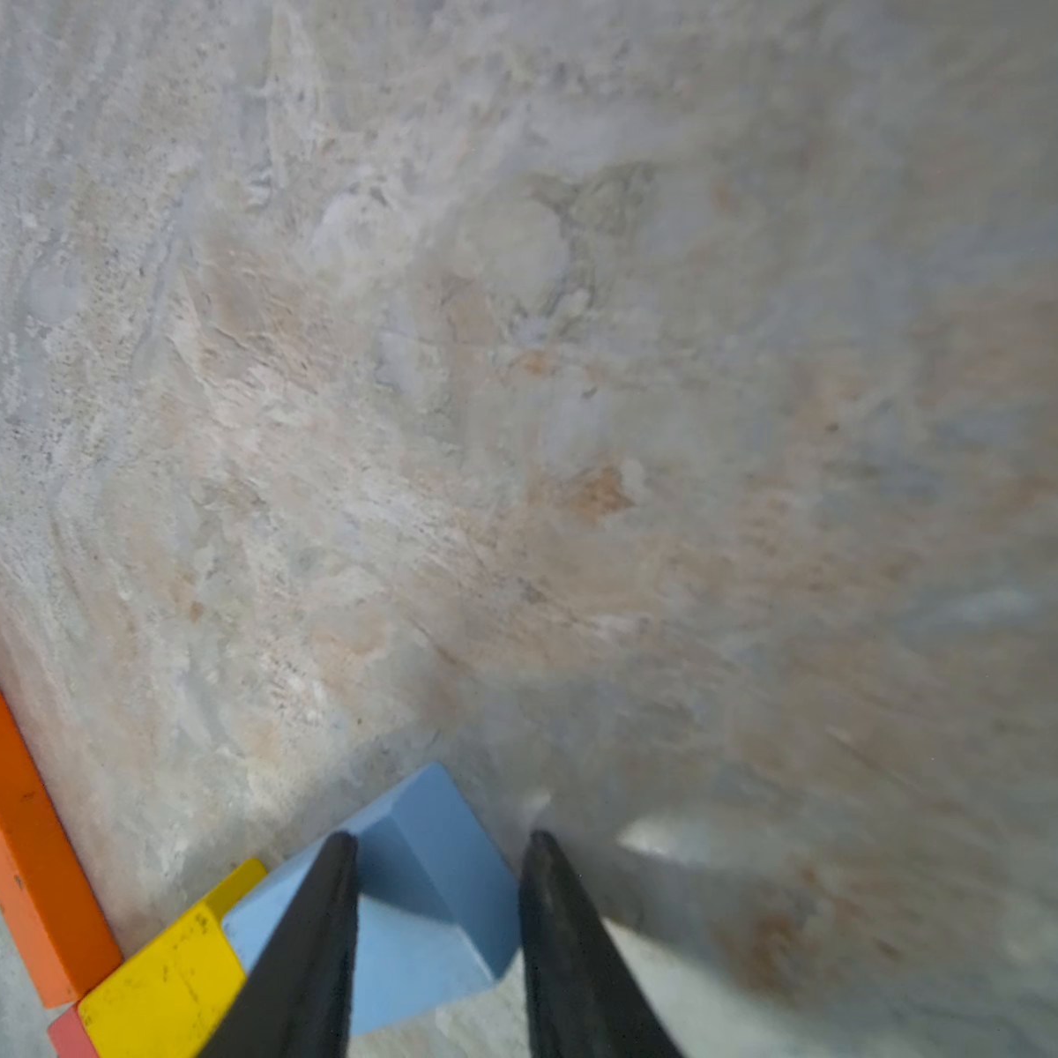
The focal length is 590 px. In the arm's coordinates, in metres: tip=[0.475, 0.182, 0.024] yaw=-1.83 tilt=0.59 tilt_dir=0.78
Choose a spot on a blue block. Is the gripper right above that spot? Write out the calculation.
Blue block: at (435, 912)
Going straight down, the gripper lands at: (451, 866)
Offset right in the picture ~ 0.000 m
Offset up in the picture ~ -0.005 m
Picture right, in the arm's axes = (cos(yaw), sin(yaw)) = (cos(-1.83), sin(-1.83)) = (-0.256, -0.967)
Picture up, in the arm's axes = (-sin(yaw), cos(yaw)) = (0.967, -0.256)
Move = offset right * picture right + offset up * picture up = 0.000 * (-0.256, -0.967) + (-0.005) * (0.967, -0.256) = (-0.005, 0.001) m
New position = tip + move = (0.475, 0.182) + (-0.005, 0.001) = (0.470, 0.183) m
Distance to move = sqrt((-0.005)**2 + 0.001**2) = 0.005 m
Lined up (within 0.02 m)? 0.005 < 0.02, so yes
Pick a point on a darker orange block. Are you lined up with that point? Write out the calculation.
Darker orange block: at (47, 901)
Going straight down, the gripper lands at: (451, 866)
Offset right in the picture ~ -0.136 m
Offset up in the picture ~ -0.066 m
Picture right, in the arm's axes = (cos(yaw), sin(yaw)) = (cos(-1.83), sin(-1.83)) = (-0.256, -0.967)
Picture up, in the arm's axes = (-sin(yaw), cos(yaw)) = (0.967, -0.256)
Move = offset right * picture right + offset up * picture up = -0.136 * (-0.256, -0.967) + (-0.066) * (0.967, -0.256) = (-0.029, 0.148) m
New position = tip + move = (0.475, 0.182) + (-0.029, 0.148) = (0.446, 0.330) m
Distance to move = sqrt((-0.029)**2 + 0.148**2) = 0.151 m
Lined up (within 0.02 m)? 0.151 >= 0.02, so no
